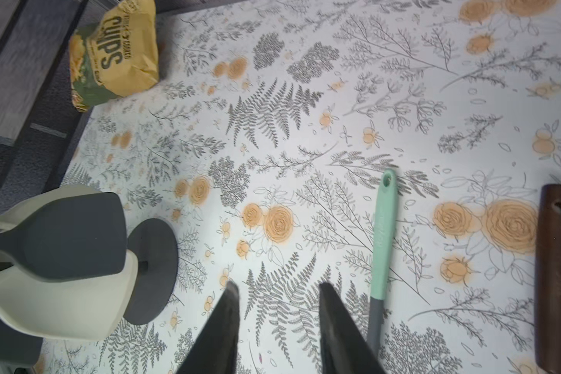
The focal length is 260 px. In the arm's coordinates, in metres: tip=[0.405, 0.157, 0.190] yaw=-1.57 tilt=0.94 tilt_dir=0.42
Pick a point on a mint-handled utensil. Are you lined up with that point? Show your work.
Mint-handled utensil: pixel (386, 204)
Spot straight below the gripper: (371, 273)
Error right in the picture: about 0.021 m
Error up in the picture: about 0.058 m
Picture right, in the arm's axes = (cos(yaw), sin(yaw)) = (cos(-1.57), sin(-1.57)) = (0.001, -1.000)
Picture up, in the arm's axes = (-sin(yaw), cos(yaw)) = (1.000, 0.001)
Move = error right * picture right + error up * picture up = 0.021 * (0.001, -1.000) + 0.058 * (1.000, 0.001) = (0.058, -0.021) m
Target = tip + move = (0.405, 0.157) + (0.058, -0.021) = (0.463, 0.136) m
Length of the move = sqrt(0.058^2 + (-0.021)^2) = 0.062 m
Lined up (within 0.02 m)? 0.062 >= 0.02, so no
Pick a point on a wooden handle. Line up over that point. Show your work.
Wooden handle: pixel (556, 252)
Spot straight below the gripper: (371, 273)
Error right in the picture: about 0.128 m
Error up in the picture: about 0.017 m
Picture right, in the arm's axes = (cos(yaw), sin(yaw)) = (cos(-1.57), sin(-1.57)) = (0.001, -1.000)
Picture up, in the arm's axes = (-sin(yaw), cos(yaw)) = (1.000, 0.001)
Move = error right * picture right + error up * picture up = 0.128 * (0.001, -1.000) + 0.017 * (1.000, 0.001) = (0.017, -0.128) m
Target = tip + move = (0.405, 0.157) + (0.017, -0.128) = (0.422, 0.029) m
Length of the move = sqrt(0.017^2 + (-0.128)^2) = 0.129 m
Lined up already (within 0.02 m)? 0.129 >= 0.02, so no
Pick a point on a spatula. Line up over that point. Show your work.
Spatula: pixel (69, 243)
Spot straight below the gripper: (371, 273)
Error right in the picture: about -0.264 m
Error up in the picture: about 0.021 m
Picture right, in the arm's axes = (cos(yaw), sin(yaw)) = (cos(-1.57), sin(-1.57)) = (0.001, -1.000)
Picture up, in the arm's axes = (-sin(yaw), cos(yaw)) = (1.000, 0.001)
Move = error right * picture right + error up * picture up = -0.264 * (0.001, -1.000) + 0.021 * (1.000, 0.001) = (0.021, 0.264) m
Target = tip + move = (0.405, 0.157) + (0.021, 0.264) = (0.426, 0.421) m
Length of the move = sqrt(0.021^2 + 0.264^2) = 0.265 m
Lined up already (within 0.02 m)? 0.265 >= 0.02, so no
